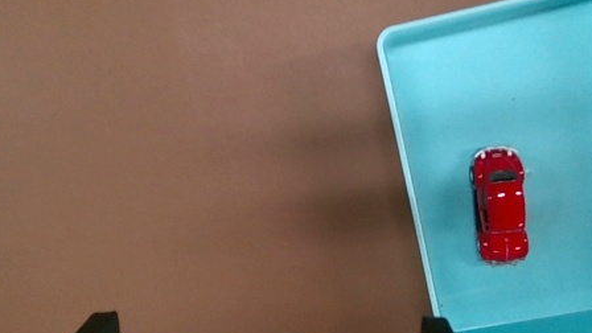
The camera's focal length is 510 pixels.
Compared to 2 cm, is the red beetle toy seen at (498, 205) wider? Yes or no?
yes
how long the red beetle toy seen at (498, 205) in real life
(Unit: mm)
107 mm or so.
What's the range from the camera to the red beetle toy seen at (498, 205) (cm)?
Maybe 45.9 cm.
